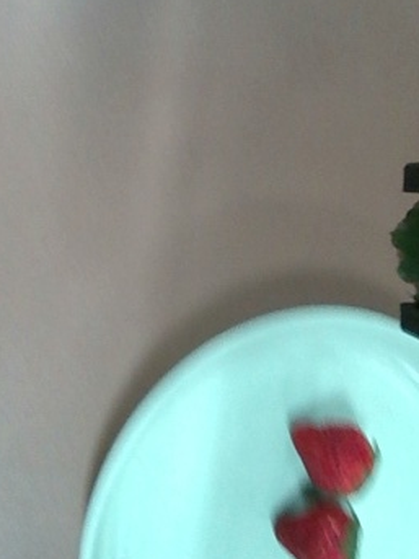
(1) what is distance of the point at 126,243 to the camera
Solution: It's roughly 27 centimeters from the lens.
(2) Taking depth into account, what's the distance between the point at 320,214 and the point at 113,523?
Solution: That's roughly 16 centimeters.
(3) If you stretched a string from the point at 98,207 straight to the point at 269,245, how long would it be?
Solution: About 8 centimeters, straight-line.
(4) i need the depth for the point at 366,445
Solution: About 28 centimeters from the camera.
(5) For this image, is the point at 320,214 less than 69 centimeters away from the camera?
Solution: yes
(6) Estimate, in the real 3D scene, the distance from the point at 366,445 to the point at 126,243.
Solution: It comes to 13 centimeters.
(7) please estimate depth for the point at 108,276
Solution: 27 centimeters from the camera.
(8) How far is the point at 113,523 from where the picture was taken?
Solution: The depth is 27 centimeters.
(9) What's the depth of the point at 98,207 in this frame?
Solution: About 27 centimeters from the camera.
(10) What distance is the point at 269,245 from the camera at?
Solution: Maybe 29 centimeters.
